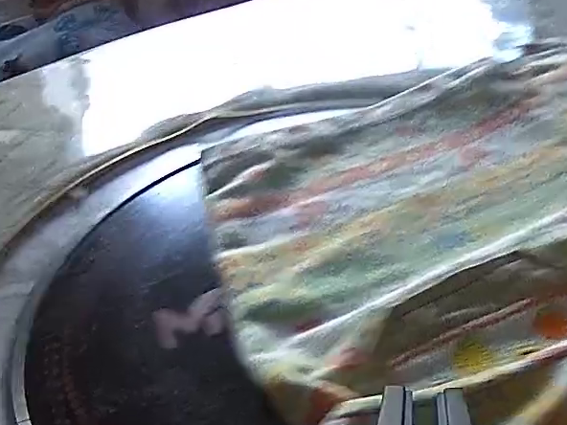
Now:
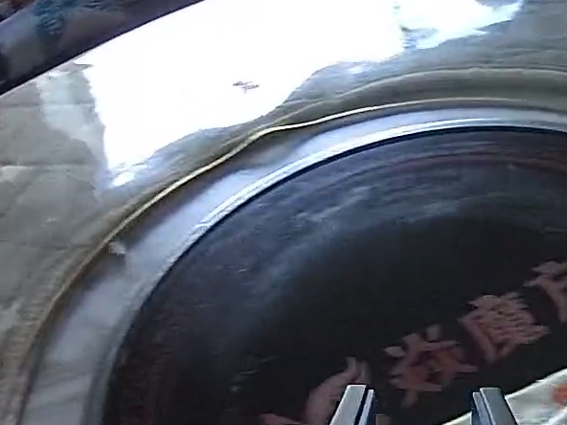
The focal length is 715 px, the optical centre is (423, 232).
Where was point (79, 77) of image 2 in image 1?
[79, 68]
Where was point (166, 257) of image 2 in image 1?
[115, 199]
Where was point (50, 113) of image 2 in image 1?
[49, 93]
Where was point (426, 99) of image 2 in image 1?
[351, 100]
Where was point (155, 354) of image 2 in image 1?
[89, 266]
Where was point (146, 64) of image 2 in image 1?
[133, 62]
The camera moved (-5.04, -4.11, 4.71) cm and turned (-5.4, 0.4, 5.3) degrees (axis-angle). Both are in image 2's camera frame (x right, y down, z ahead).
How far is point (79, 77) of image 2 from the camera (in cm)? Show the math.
Match in image 1: (79, 68)
Lens distortion: too large to triangulate
Depth by eye ≈ 40.9 cm
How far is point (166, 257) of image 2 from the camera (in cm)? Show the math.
Match in image 1: (115, 199)
Lens distortion: too large to triangulate
Depth by eye ≈ 26.9 cm
